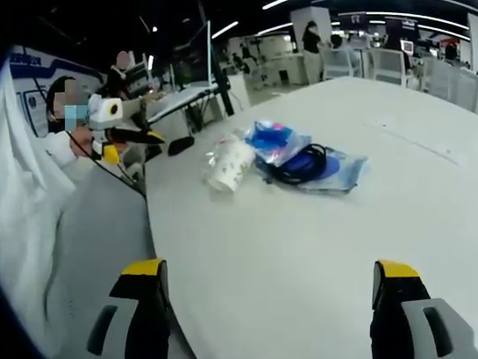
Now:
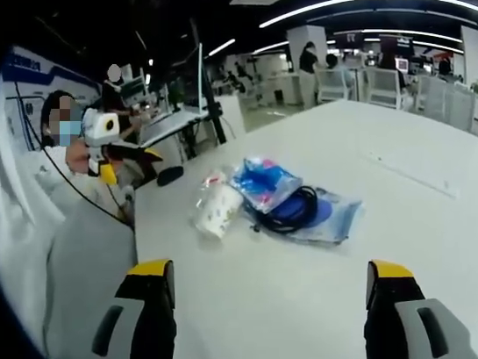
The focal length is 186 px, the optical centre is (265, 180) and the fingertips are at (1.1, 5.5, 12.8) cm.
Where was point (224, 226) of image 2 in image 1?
[238, 178]
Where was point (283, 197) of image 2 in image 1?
[294, 151]
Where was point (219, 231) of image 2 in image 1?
[233, 183]
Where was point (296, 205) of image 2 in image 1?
[305, 160]
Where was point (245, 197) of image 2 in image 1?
[256, 154]
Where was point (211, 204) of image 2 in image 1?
[225, 158]
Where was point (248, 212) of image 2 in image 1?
[260, 168]
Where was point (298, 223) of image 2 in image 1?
[308, 175]
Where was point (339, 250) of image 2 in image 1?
[348, 199]
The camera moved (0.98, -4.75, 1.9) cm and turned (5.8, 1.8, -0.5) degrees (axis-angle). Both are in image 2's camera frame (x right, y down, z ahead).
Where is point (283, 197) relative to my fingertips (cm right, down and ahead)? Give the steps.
In image 1: (294, 151)
Lens distortion: small
Without the rotation = (294, 151) rotated by (-5.8, -1.8, 0.5) degrees = (288, 170)
Shift in y = 170 - 197 = -27 px
Pixels from centre = 170 - 180 = -10 px
Depth = (focal length * move down - pixels from centre * move ahead) / shift = (186 * (-4.75) - (-10) * 1.9) / (-27) = (-883.5 - (-19)) / (-27) = -864.5 / (-27) = 32.0 cm
Right of the camera = (x - centre x) * depth / focal length = (283 - 265) * 32.0 / 186 = 3.1 cm
Down from the camera = (y - centre y) * depth / focal length = (197 - 180) * 32.0 / 186 = 2.9 cm
From the fingertips = (right, down, depth) - fingertips = (3.1, 2.9, 32.0) - (1.1, 5.5, 12.8) = (2.0, -2.6, 19.2) cm
Between the fingers? no
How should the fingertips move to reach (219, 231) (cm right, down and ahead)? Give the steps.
In image 1: (233, 183)
Lens distortion: too large to triangulate
Estimated depth ≈ 29.2 cm
Right of the camera ≈ -7.5 cm
Down from the camera ≈ 8.4 cm
From the fingertips = (right, down, depth) - fingertips = (-7.5, 8.4, 29.2) - (1.1, 5.5, 12.8) = (-8.6, 2.9, 16.4) cm
Between the fingers? no
